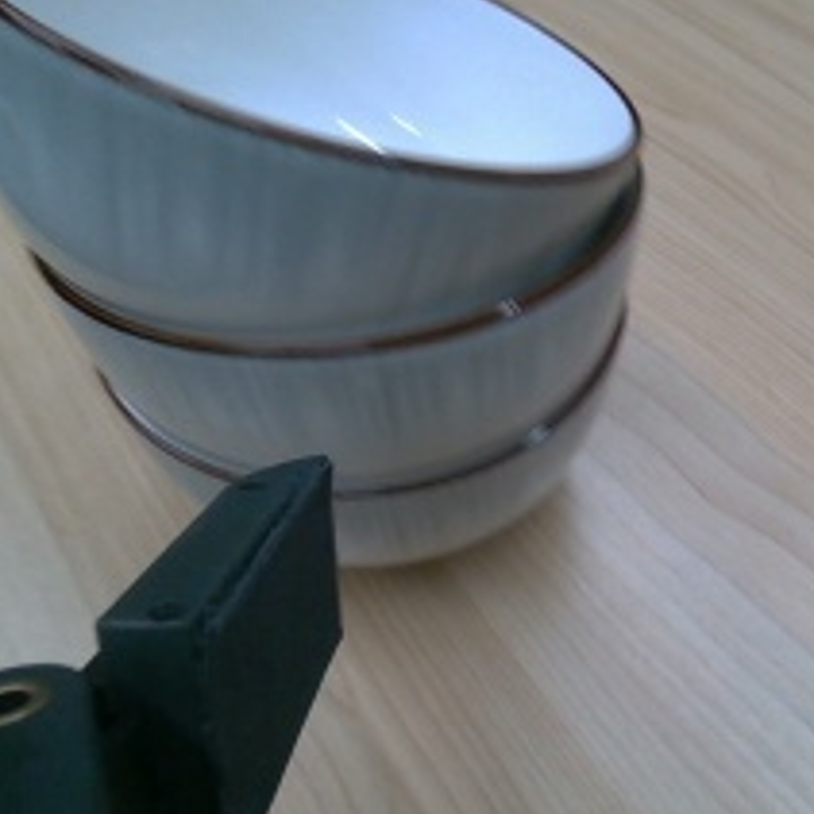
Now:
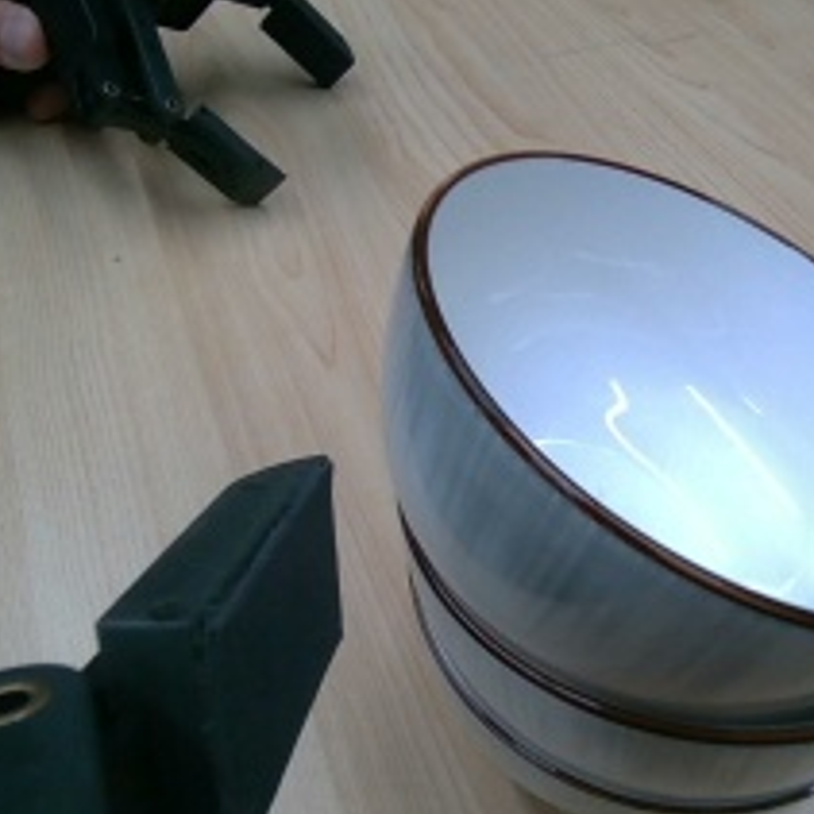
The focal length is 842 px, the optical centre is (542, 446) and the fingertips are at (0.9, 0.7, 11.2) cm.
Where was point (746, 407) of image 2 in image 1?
[399, 126]
